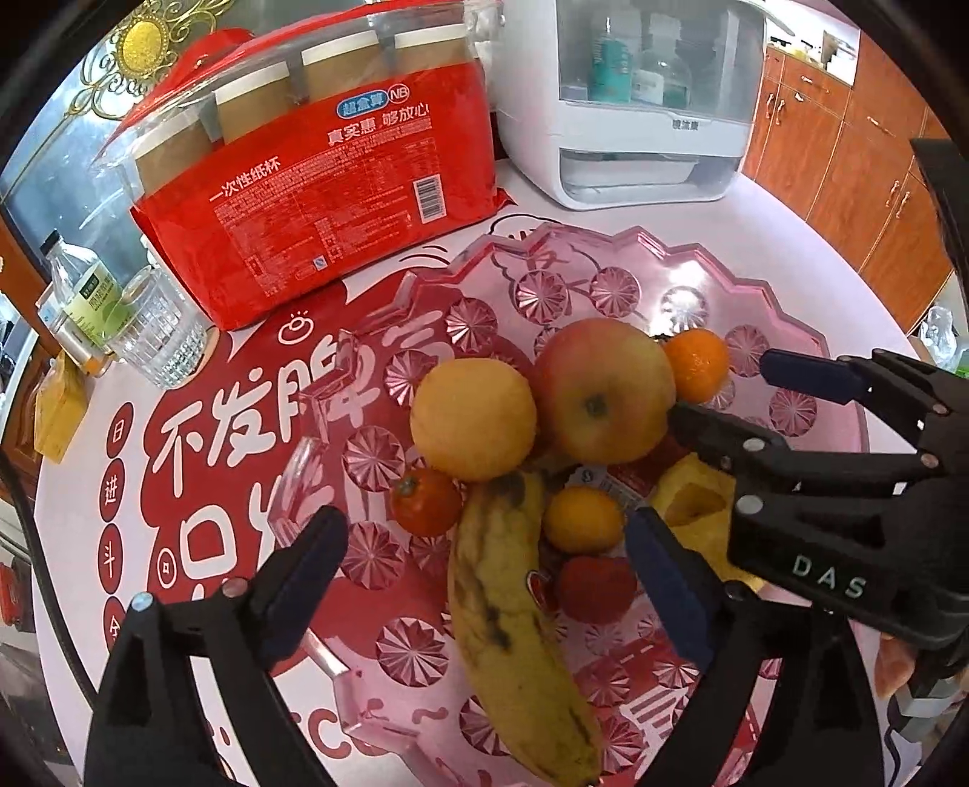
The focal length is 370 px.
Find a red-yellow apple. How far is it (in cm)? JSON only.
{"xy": [600, 393], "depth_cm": 14.6}
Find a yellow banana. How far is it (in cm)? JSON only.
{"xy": [515, 636], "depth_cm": 10.2}
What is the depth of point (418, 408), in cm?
14.4
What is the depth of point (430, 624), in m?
0.130
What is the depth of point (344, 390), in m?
0.155
